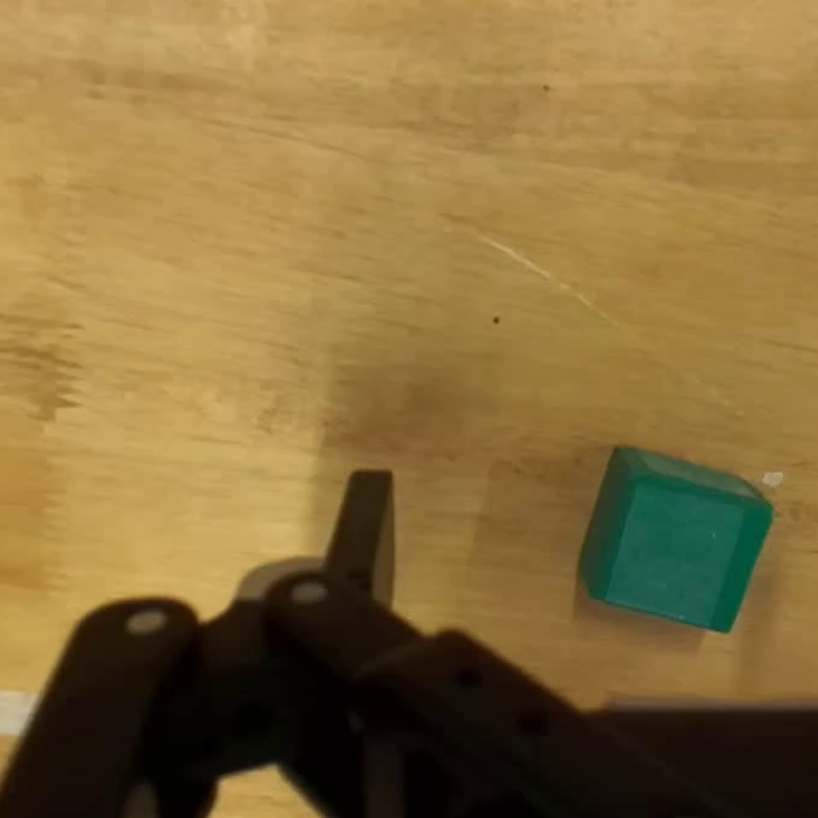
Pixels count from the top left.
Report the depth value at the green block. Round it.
~20 centimetres
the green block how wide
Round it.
~4 centimetres
